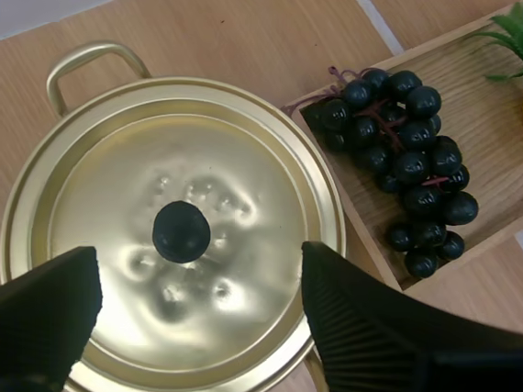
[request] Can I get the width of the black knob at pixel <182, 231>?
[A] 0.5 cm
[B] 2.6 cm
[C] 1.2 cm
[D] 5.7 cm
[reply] B
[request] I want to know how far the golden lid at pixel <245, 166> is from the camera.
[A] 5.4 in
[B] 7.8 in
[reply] B
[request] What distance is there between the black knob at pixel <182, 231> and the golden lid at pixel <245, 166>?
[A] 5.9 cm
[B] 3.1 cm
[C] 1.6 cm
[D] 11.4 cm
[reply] A
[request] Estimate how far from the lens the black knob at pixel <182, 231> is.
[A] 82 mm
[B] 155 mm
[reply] B
